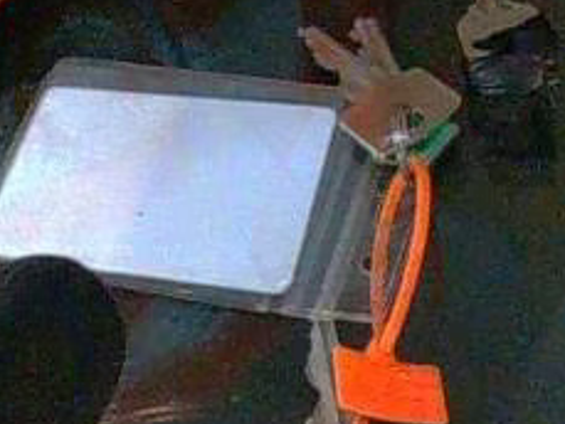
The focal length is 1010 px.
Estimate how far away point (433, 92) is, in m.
0.24
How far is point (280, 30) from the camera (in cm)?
26.8
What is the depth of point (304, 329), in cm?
22.4
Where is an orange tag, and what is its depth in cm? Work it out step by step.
Location: (383, 390)
Edges: (337, 379), (445, 401)
Size in pixels = √((445 - 337)² + (401 - 379)²) = 110 px
True size ≈ 2.3 cm
Distance from the camera = focal length · true size / size in pixels = 1010 · 2.3 / 110 = 21.1 cm
